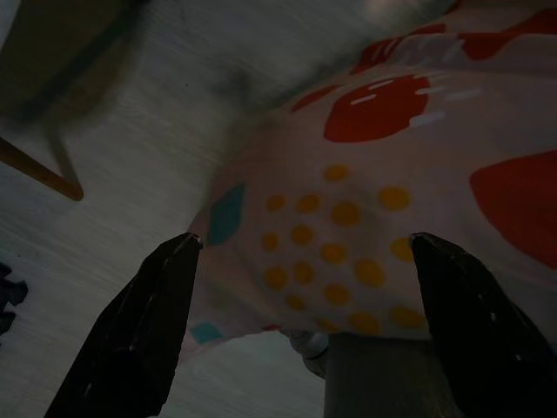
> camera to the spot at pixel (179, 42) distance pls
58.0 centimetres
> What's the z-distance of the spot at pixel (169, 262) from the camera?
8.7 centimetres
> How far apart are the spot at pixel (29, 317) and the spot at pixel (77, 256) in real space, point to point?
11.6 centimetres
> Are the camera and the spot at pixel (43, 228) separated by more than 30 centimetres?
Yes
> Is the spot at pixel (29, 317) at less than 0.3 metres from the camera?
No
